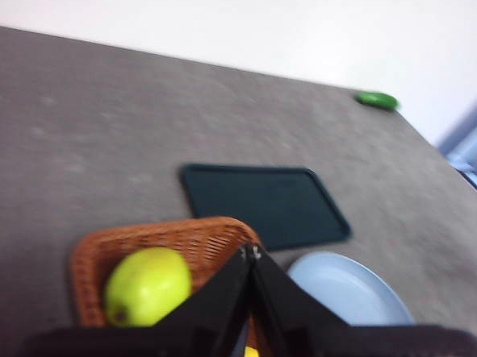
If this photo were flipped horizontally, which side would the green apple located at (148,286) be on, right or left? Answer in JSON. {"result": "right"}
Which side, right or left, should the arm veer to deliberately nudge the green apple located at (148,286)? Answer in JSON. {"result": "left"}
